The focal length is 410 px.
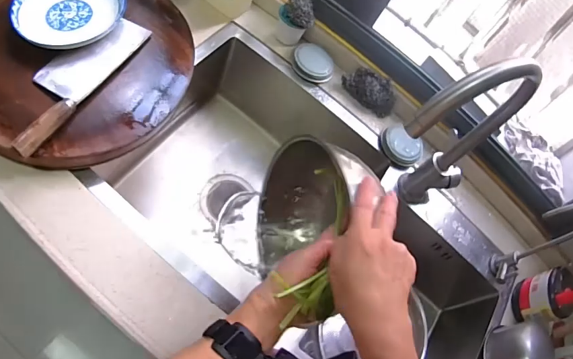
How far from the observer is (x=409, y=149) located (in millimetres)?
721

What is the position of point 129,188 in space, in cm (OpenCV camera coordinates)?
(-28.7, 1.8, 72.4)

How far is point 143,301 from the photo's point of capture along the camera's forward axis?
1.556 ft

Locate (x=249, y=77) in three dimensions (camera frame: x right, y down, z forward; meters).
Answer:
(-0.070, -0.198, 0.785)

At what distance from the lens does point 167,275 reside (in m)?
0.50

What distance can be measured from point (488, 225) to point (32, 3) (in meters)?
0.90

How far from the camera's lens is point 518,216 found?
73.2 cm

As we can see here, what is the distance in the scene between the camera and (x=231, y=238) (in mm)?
588

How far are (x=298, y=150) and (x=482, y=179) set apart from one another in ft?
1.32

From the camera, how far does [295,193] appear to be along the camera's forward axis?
23.00 inches

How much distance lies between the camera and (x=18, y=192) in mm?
459

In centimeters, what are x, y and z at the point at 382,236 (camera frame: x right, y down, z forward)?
(8.6, 5.1, 36.1)

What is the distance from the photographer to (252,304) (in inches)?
14.95

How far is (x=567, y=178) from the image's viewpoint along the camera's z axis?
31.69 inches

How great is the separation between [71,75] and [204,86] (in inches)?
13.04

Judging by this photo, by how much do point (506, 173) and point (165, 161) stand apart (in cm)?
66.2
